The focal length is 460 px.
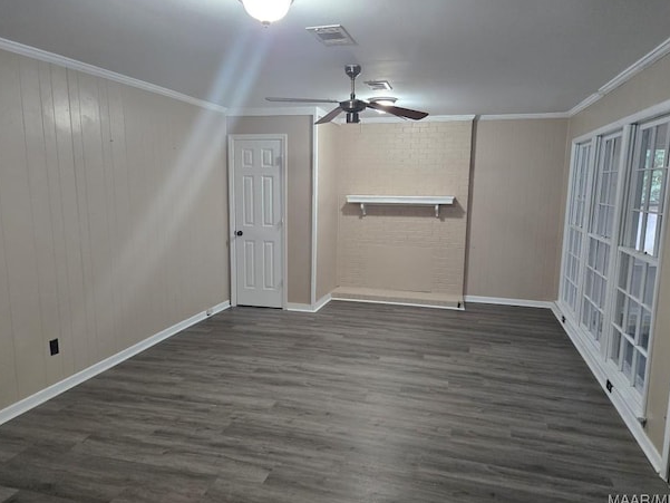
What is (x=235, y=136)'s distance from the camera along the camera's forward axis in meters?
5.66

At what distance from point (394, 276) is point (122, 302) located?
3.67 metres

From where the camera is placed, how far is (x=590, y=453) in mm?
2795

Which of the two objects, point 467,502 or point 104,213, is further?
point 104,213

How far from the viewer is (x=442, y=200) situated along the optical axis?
19.8 ft

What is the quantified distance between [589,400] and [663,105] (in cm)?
214

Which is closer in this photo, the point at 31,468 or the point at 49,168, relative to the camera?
the point at 31,468

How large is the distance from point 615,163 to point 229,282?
4.45 m

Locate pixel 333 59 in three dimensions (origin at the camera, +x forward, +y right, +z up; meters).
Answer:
(3.24, -0.01, 1.37)

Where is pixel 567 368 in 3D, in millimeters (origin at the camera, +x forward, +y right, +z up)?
(4078, 2076, -1043)

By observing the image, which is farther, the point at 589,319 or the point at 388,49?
the point at 589,319

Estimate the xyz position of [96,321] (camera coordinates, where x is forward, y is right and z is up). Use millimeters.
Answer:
(3794, -1992, -586)

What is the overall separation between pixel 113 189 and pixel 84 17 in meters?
1.69

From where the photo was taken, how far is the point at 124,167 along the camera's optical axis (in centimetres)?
403

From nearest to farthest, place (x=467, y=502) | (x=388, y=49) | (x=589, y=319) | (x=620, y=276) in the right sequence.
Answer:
(x=467, y=502), (x=388, y=49), (x=620, y=276), (x=589, y=319)

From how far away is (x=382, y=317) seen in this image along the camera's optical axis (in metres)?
5.60

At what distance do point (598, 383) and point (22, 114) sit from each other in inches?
188

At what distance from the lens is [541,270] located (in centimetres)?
603

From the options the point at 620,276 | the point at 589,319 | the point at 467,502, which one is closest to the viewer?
the point at 467,502

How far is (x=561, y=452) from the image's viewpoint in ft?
9.18

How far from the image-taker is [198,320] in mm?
5281

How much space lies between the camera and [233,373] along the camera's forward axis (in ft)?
12.8

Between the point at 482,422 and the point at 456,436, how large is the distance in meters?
0.29
